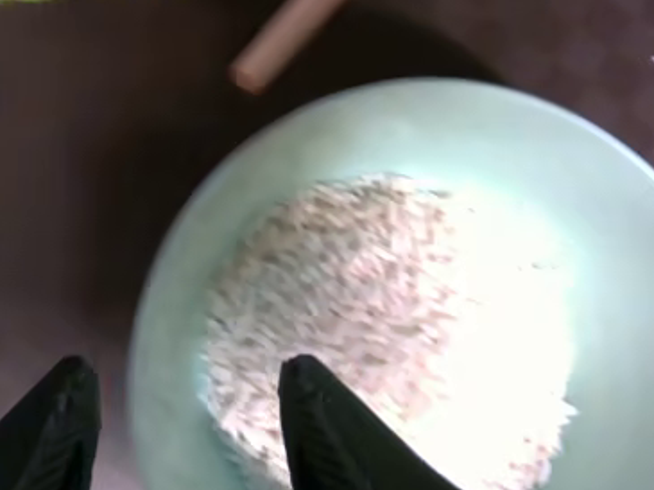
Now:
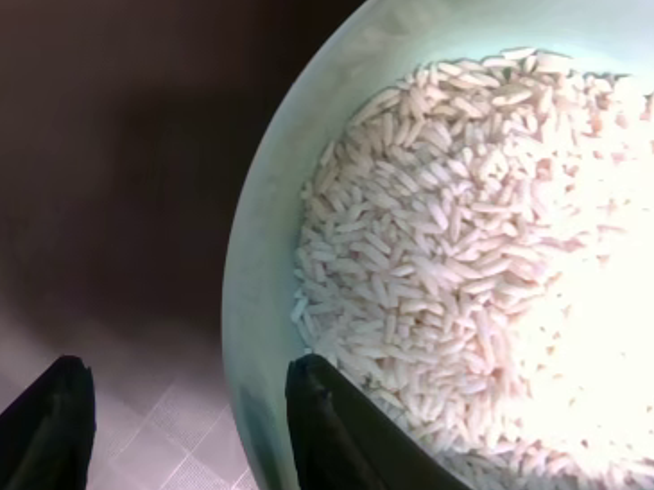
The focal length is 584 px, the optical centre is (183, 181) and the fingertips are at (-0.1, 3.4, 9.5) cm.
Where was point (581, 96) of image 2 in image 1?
[422, 209]
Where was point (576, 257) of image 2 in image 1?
[417, 340]
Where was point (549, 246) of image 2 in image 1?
[396, 332]
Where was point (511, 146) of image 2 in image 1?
[367, 251]
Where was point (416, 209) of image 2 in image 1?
[296, 302]
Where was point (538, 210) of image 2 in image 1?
[387, 303]
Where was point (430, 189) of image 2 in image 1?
[306, 286]
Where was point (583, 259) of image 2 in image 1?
[422, 341]
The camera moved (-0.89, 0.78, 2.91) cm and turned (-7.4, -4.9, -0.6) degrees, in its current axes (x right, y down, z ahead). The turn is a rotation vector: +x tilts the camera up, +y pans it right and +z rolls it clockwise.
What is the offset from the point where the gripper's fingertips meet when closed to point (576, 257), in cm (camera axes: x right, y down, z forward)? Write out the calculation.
Same point in image 1: (417, 340)
Lens distortion: small
Corrected for the turn = (417, 340) rotated by (7.4, 4.9, 0.6) degrees = (469, 268)
Parallax in x = 469 − 576 = -107 px
Pixels from centre = 469 − 183 = 286 px
Depth = (focal length × move right − pixels from centre × move ahead) ÷ parallax = (584 × (-0.89) − 286 × 2.91) ÷ (-107) = (-519.76 − 832.26) ÷ (-107) = -1352.02 ÷ (-107) = 12.6 cm
Right of the camera = (x − centre x) × depth ÷ focal length = (576 − 183) × 12.6 ÷ 584 = 8.5 cm
Down from the camera = (y − centre y) × depth ÷ focal length = (257 − 181) × 12.6 ÷ 584 = 1.6 cm
Offset = (right, down, depth) − fingertips = (8.5, 1.6, 12.6) − (-0.1, 3.4, 9.5) = (8.6, -1.8, 3.1) cm
Would closing now pinch that exact spot? no
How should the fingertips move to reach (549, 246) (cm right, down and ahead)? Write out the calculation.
Same point in image 1: (396, 332)
Lens distortion: small
Corrected for the turn = (396, 332) rotated by (7.4, 4.9, 0.6) degrees = (447, 260)
Parallax in x = 447 − 549 = -102 px
Pixels from centre = 447 − 183 = 264 px
Depth = (focal length × move right − pixels from centre × move ahead) ÷ parallax = (584 × (-0.89) − 264 × 2.91) ÷ (-102) = (-519.76 − 768.24) ÷ (-102) = -1288 ÷ (-102) = 12.6 cm
Right of the camera = (x − centre x) × depth ÷ focal length = (549 − 183) × 12.6 ÷ 584 = 7.9 cm
Down from the camera = (y − centre y) × depth ÷ focal length = (246 − 181) × 12.6 ÷ 584 = 1.4 cm
Offset = (right, down, depth) − fingertips = (7.9, 1.4, 12.6) − (-0.1, 3.4, 9.5) = (8.0, -2.0, 3.1) cm
Would closing now pinch that exact spot? no
